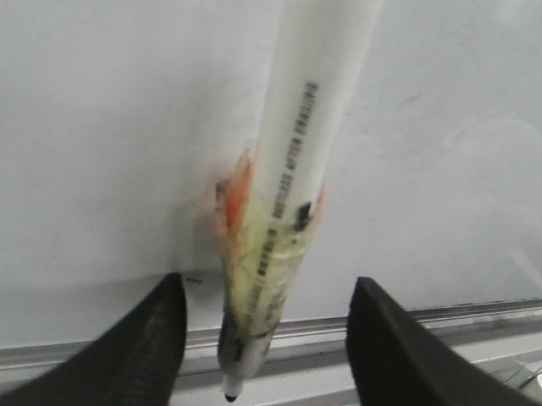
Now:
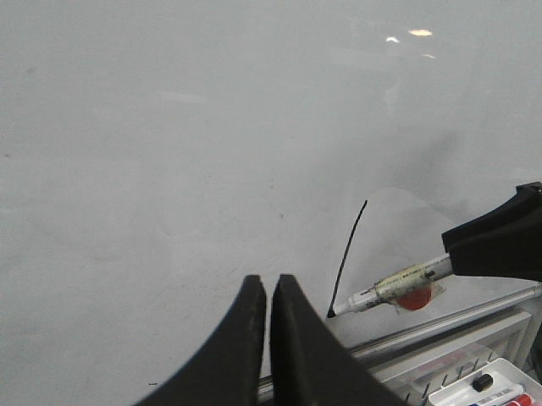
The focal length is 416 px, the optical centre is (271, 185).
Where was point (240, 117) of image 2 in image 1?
out of view
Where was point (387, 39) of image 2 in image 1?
out of view
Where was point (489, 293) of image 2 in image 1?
out of view
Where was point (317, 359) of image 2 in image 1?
on the gripper
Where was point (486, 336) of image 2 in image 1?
out of view
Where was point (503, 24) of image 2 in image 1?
out of view
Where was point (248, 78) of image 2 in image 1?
out of view
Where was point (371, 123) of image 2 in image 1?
out of view
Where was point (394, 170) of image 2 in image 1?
out of view
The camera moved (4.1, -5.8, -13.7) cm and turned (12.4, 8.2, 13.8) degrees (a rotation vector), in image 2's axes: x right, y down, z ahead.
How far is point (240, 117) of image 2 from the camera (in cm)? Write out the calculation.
Match in image 1: out of view, so can't triangulate
Depth: about 22.1 cm
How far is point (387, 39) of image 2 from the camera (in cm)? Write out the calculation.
Match in image 1: out of view, so can't triangulate
Depth: about 26.4 cm
